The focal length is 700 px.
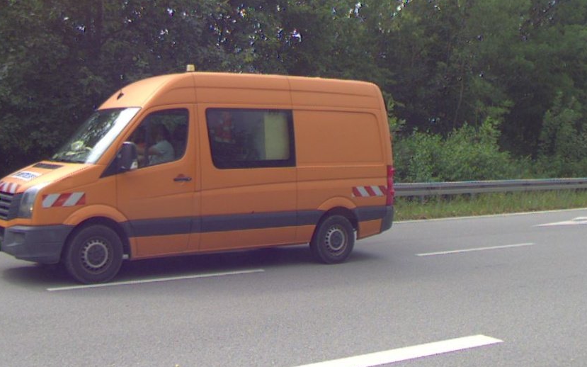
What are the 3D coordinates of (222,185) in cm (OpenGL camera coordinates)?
(-93, -2, -907)

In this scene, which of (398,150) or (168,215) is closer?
(168,215)

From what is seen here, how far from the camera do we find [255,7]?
2154cm

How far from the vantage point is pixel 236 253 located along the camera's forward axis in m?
10.2

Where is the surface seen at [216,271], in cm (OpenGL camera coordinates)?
(-100, -108, -885)

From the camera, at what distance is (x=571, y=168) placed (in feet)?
85.6

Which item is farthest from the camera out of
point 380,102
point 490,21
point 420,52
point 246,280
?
point 420,52

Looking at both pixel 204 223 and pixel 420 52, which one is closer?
pixel 204 223

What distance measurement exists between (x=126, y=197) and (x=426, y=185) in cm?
511

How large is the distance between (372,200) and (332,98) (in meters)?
1.60

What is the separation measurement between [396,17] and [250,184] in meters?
18.0

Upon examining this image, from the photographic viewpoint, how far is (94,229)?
336 inches

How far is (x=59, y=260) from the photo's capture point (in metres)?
9.30

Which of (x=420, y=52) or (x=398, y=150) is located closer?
(x=398, y=150)

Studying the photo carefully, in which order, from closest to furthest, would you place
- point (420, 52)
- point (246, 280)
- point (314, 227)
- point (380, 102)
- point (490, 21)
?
point (246, 280), point (314, 227), point (380, 102), point (490, 21), point (420, 52)

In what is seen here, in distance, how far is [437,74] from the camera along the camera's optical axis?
28.6m

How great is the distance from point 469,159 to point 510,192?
1.78 meters

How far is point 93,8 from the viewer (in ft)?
47.9

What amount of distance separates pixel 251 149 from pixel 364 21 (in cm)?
2175

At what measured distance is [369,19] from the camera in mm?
29731

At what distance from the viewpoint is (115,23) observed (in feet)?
51.9

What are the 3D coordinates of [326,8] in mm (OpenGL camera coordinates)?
(1014, 5378, -22465)

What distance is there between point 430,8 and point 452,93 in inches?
310
